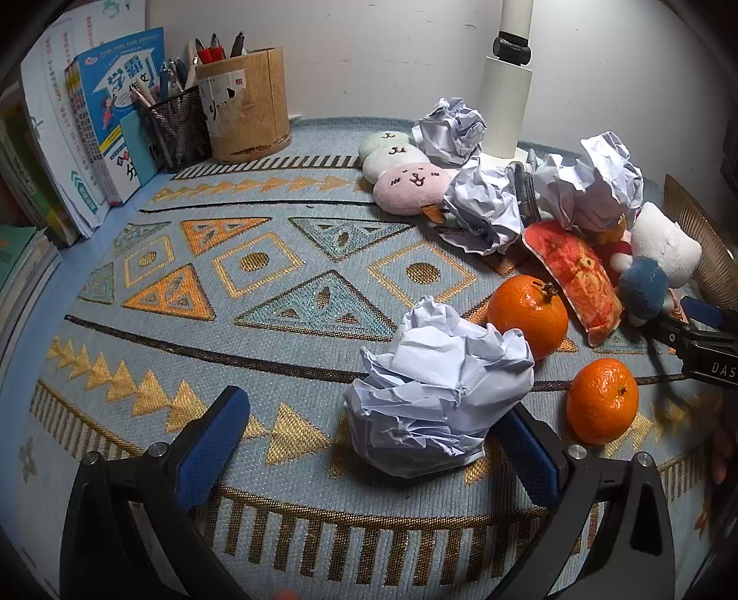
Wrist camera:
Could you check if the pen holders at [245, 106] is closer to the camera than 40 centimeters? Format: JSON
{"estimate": true}
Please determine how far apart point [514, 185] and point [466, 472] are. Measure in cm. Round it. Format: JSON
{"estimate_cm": 17}
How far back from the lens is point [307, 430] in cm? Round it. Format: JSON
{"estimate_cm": 11}
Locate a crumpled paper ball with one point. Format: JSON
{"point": [438, 393]}
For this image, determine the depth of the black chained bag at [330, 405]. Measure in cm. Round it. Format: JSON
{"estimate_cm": null}
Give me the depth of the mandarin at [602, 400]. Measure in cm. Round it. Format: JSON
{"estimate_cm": 9}
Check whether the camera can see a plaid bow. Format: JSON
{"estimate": false}
